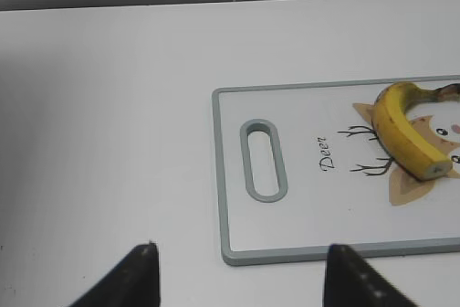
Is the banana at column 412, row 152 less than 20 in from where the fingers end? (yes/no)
Yes

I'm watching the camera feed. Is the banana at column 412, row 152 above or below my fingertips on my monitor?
Above

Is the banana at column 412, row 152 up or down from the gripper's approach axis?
Down

